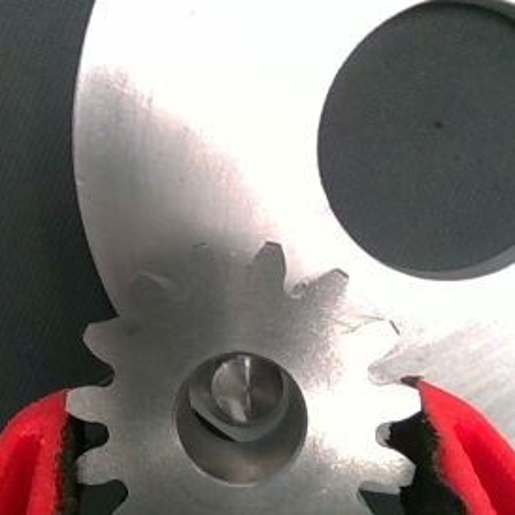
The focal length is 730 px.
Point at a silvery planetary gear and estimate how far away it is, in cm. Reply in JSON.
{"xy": [266, 427], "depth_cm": 9.4}
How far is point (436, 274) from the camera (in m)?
0.14
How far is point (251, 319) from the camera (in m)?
0.08
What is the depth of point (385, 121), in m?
0.14
